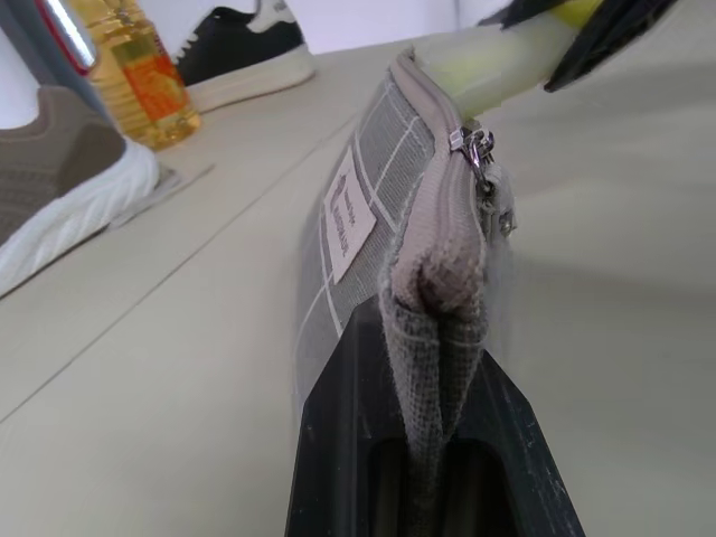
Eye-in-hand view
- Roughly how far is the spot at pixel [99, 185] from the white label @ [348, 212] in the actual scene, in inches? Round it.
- Close to 12 in.
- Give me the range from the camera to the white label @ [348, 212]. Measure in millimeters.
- About 142 mm.
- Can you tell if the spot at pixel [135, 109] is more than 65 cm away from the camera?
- no
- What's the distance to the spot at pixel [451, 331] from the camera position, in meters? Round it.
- Its depth is about 0.06 m.
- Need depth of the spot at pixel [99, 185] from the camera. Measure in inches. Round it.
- It's about 14 in away.
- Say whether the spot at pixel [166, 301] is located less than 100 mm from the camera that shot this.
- no
